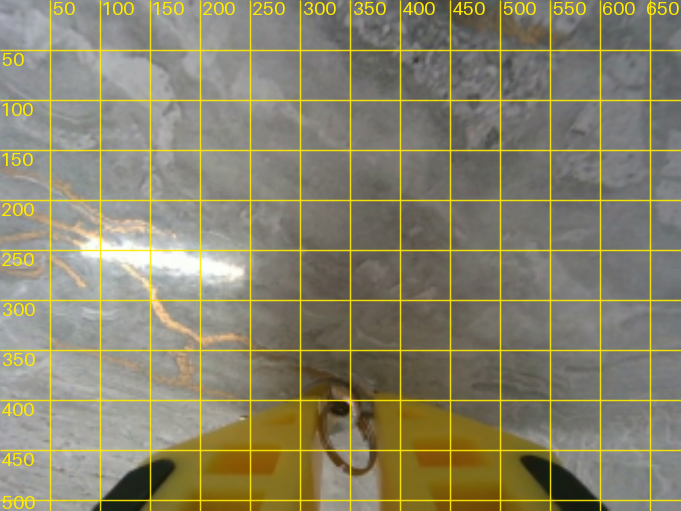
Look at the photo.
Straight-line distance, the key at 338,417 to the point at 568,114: 7.5 centimeters.
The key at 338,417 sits 9.4 centimeters from the camera.
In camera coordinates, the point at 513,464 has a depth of 6.2 centimeters.
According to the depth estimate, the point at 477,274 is 7.7 centimeters from the camera.
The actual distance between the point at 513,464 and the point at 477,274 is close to 3.2 centimeters.
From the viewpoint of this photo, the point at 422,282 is 7.8 centimeters away.
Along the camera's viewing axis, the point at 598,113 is 6.4 centimeters out.
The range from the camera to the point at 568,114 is 6.4 centimeters.
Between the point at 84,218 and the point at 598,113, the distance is 9.0 centimeters.
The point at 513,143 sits 6.6 centimeters from the camera.
